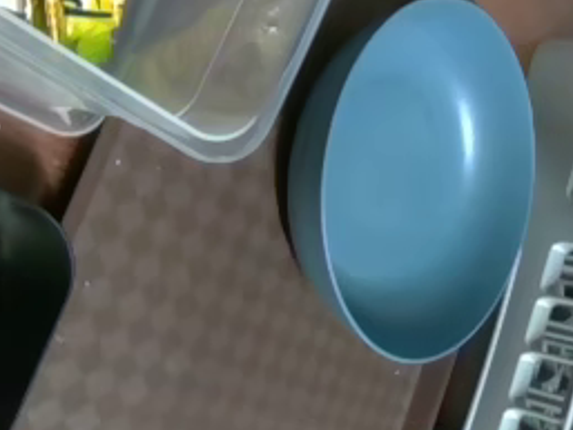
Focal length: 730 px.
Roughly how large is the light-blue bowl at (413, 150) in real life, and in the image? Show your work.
Real size ≈ 19.6 cm
Edge pixels: (411, 5), (411, 362)
Apparent size = 362 − 5 = 357 px
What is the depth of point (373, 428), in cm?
46.5
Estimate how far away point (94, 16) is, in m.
0.26
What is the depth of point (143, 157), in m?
0.31
